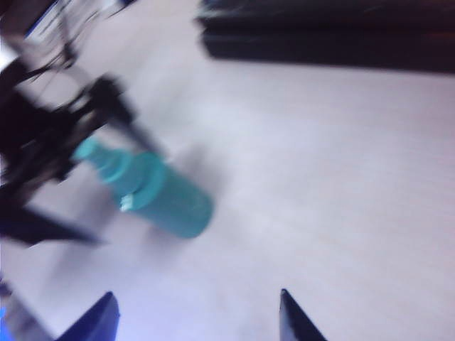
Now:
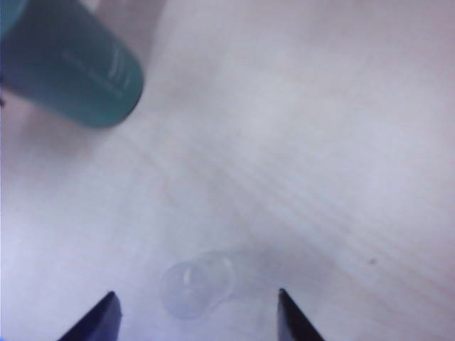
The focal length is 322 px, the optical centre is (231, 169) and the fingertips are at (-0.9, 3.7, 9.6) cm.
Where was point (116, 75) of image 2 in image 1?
[197, 208]
